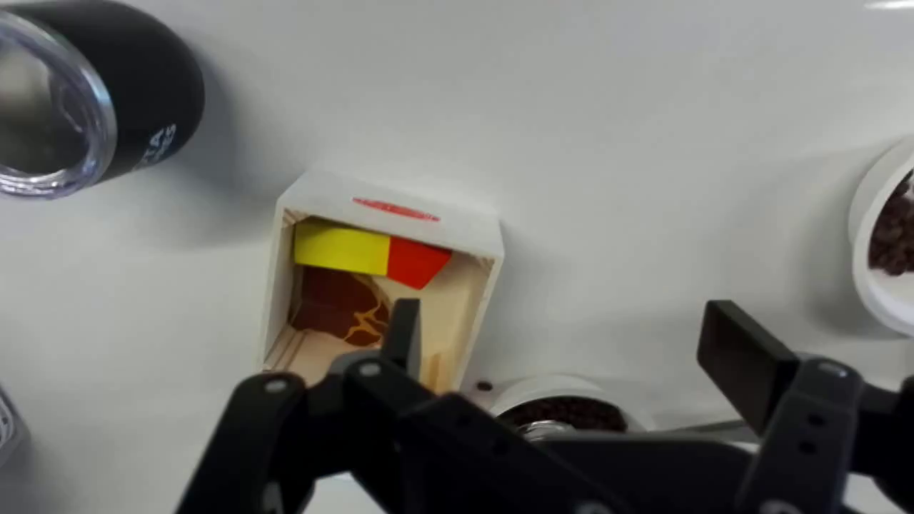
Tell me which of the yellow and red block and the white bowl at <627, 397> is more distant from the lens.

the white bowl

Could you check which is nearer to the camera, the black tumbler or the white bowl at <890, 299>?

the black tumbler

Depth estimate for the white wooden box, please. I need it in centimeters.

39 cm

